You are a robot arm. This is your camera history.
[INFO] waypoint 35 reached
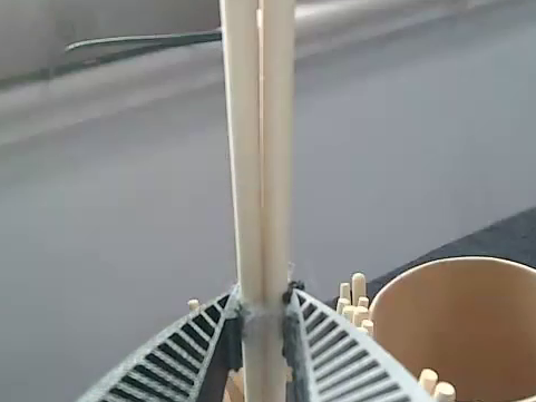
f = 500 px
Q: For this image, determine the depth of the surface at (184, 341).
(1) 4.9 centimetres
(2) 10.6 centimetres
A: 2
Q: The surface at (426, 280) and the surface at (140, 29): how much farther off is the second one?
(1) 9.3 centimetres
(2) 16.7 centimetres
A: 1
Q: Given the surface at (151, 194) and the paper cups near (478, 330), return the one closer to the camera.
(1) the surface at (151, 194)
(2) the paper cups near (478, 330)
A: 2
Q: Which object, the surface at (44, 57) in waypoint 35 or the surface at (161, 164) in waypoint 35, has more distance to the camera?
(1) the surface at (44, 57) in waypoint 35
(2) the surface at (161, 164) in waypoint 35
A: 2
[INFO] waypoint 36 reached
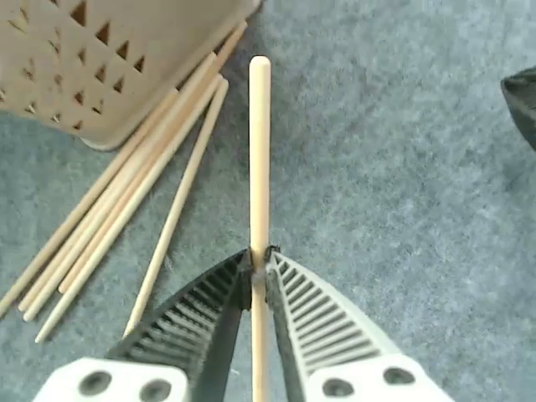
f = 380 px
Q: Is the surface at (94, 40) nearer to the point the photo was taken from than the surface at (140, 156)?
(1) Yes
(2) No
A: 1
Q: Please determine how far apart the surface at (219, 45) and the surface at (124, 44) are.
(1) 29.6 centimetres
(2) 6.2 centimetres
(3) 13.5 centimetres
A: 2
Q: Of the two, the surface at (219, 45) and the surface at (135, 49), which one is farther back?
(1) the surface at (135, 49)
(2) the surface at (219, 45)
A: 2
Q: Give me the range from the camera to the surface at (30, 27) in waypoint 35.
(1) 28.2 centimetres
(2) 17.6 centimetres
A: 1
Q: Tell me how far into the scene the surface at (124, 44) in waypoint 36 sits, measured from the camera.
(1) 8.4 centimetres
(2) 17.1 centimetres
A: 2
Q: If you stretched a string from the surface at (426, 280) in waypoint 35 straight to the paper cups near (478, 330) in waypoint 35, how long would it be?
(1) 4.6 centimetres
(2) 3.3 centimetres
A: 2
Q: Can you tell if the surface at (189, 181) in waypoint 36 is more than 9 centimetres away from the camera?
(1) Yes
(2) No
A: 1
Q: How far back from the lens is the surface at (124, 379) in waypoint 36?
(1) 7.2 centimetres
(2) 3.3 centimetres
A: 1
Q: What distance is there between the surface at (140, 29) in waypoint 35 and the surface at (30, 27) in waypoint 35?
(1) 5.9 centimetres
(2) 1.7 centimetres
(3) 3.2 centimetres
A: 1
